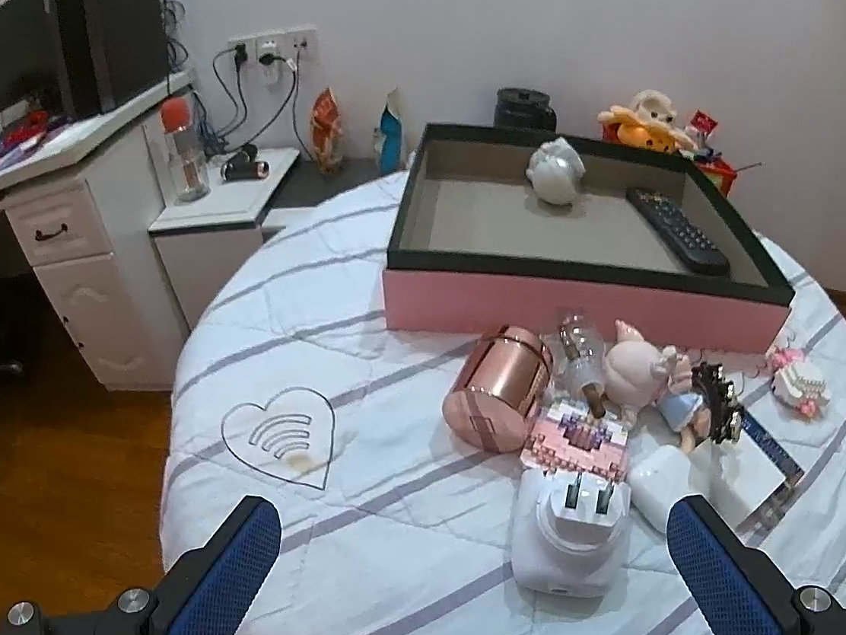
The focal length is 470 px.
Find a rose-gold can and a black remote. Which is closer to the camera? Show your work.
Rose-gold can: at (500, 390), depth ≈ 22.4 cm
Black remote: at (679, 230), depth ≈ 38.6 cm
Comparison: 22.4 < 38.6
Closer to the camera: rose-gold can
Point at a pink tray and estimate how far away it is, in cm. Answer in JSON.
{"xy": [583, 298], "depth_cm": 28.1}
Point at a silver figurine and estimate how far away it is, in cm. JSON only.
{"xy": [555, 170], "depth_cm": 39.2}
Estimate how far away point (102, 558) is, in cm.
78.1
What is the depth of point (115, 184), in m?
0.736
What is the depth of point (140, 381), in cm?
107.6
